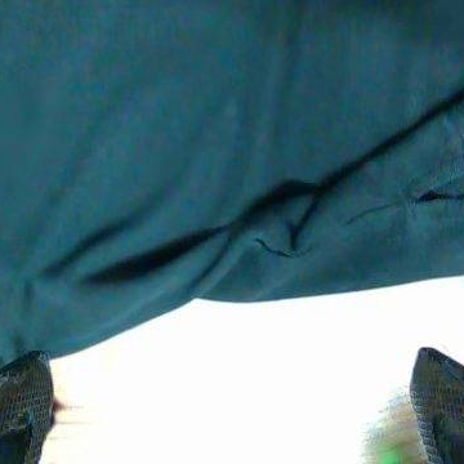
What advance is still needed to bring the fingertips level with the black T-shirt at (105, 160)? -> Approx. 7.3 inches.
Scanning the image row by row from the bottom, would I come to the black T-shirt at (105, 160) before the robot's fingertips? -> No.
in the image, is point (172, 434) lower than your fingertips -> Yes.
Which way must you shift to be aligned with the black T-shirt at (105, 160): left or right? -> Left, no doubt.
